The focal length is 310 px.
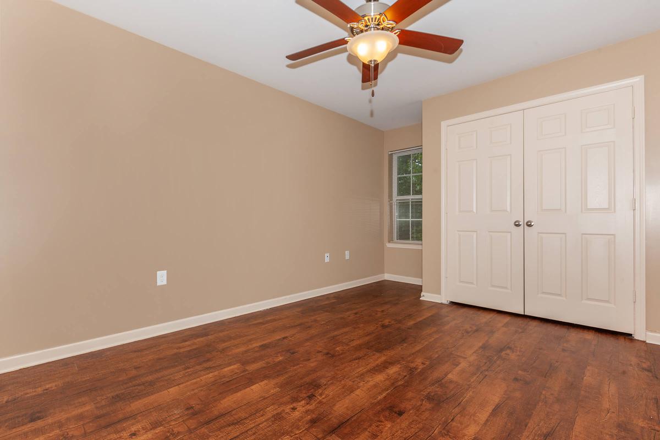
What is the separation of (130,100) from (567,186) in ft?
13.0

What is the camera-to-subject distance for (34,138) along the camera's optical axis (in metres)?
2.11

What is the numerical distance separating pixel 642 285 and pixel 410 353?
2.07 metres

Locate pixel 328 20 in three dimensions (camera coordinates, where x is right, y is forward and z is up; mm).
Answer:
(-14, 2268, 1464)

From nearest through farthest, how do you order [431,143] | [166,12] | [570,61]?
[166,12] < [570,61] < [431,143]

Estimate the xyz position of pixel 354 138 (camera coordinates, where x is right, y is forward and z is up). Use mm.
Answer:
(373, 4703, 1236)

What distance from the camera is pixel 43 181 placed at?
2135 mm

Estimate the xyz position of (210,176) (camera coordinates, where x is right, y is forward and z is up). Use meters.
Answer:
(-1.17, 3.02, 0.42)

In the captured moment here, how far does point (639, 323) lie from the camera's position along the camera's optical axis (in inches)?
101

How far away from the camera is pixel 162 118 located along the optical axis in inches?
106

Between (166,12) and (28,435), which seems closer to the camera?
(28,435)

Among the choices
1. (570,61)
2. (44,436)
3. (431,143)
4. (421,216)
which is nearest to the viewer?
(44,436)

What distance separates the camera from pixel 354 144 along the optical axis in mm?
4699

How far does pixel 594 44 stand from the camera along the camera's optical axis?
8.91 ft

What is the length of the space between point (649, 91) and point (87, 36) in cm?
449

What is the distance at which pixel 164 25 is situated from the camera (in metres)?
2.45

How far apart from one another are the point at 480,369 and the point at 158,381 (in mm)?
2046

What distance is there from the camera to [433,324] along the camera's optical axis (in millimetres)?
2920

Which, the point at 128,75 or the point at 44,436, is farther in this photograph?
the point at 128,75

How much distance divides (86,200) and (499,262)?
151 inches

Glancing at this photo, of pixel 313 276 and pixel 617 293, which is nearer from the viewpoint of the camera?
pixel 617 293

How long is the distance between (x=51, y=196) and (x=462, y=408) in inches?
115

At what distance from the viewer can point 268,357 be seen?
2.22m
